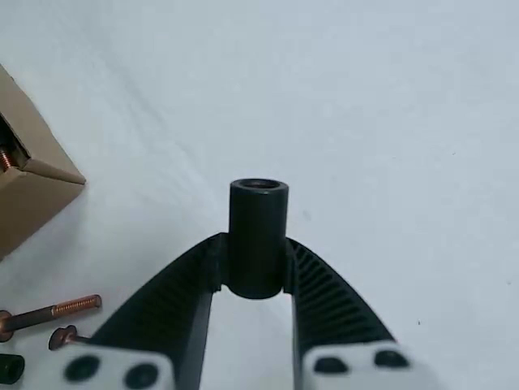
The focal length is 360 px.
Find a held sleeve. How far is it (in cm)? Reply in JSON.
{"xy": [258, 224], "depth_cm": 12.3}
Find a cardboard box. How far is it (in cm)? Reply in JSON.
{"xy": [28, 200], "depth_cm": 22.5}
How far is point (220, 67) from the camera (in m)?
0.264
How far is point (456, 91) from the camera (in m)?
0.245
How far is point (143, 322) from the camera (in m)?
0.089
